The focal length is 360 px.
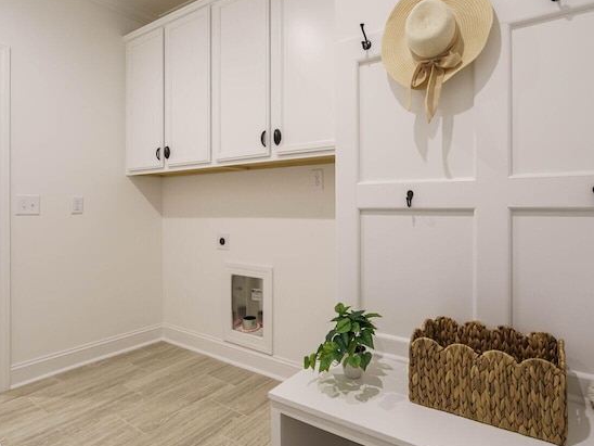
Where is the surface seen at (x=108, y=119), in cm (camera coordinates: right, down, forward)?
(-139, -77, 268)

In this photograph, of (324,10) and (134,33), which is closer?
(324,10)

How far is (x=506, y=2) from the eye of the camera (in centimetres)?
108

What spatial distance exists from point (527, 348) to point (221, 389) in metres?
1.72

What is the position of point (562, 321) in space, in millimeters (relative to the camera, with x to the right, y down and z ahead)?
(789, 292, 1054)

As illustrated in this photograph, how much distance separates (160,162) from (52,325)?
1.28 m

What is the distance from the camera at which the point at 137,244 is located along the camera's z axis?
286 cm

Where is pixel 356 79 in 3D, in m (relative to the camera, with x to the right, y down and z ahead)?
(0.23, -0.55, 1.36)

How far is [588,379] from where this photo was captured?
1019 millimetres

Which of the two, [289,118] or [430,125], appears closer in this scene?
[430,125]

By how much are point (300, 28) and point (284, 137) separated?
0.54m

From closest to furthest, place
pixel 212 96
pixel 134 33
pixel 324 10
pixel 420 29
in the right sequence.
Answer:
1. pixel 420 29
2. pixel 324 10
3. pixel 212 96
4. pixel 134 33

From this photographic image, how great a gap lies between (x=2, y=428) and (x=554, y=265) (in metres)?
2.51

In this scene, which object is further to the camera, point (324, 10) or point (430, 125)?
point (324, 10)

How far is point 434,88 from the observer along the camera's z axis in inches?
46.2

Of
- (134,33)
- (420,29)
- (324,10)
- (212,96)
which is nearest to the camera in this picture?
(420,29)

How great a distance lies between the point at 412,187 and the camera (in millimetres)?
1262

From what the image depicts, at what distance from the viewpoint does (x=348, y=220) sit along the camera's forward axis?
141 centimetres

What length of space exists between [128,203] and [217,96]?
1.20 meters

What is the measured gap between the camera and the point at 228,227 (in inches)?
100

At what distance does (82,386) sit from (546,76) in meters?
2.77

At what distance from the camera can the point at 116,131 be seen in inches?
107

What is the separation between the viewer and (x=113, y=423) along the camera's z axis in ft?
6.11
